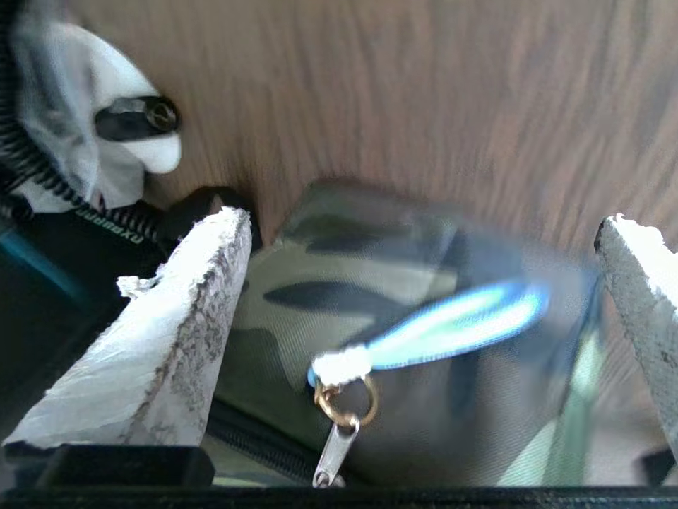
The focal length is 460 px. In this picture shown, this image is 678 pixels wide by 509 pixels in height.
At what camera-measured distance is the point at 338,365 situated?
185 mm

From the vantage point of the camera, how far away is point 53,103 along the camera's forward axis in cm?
34.8

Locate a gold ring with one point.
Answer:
(345, 399)

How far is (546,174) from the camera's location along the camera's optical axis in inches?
8.73

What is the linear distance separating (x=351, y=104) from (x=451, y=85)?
6.2cm

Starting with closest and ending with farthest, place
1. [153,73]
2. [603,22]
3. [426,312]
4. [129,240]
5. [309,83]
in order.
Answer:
[603,22] < [426,312] < [309,83] < [153,73] < [129,240]

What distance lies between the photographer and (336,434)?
17.7 centimetres

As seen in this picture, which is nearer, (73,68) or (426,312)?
(426,312)

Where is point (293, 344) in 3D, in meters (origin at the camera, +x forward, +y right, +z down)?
(0.199, -0.019, 0.039)

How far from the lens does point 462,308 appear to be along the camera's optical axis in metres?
0.214

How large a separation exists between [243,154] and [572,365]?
0.839ft

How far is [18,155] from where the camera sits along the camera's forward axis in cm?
37.0

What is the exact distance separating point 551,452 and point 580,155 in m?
0.134

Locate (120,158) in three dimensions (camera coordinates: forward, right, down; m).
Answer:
(0.389, -0.176, -0.078)

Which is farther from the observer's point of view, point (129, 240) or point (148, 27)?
point (129, 240)

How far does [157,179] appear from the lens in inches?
16.24

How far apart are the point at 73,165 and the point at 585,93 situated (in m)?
0.362

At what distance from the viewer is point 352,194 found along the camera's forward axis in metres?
0.274
